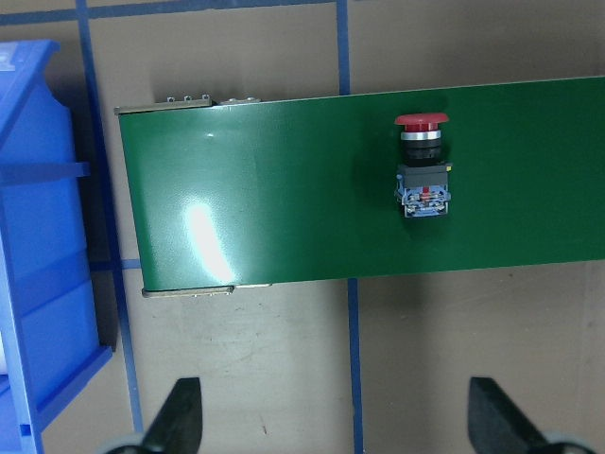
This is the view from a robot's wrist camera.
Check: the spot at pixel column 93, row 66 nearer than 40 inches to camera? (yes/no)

yes

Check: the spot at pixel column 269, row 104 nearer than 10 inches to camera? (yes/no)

no

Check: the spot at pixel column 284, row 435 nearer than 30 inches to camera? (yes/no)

yes

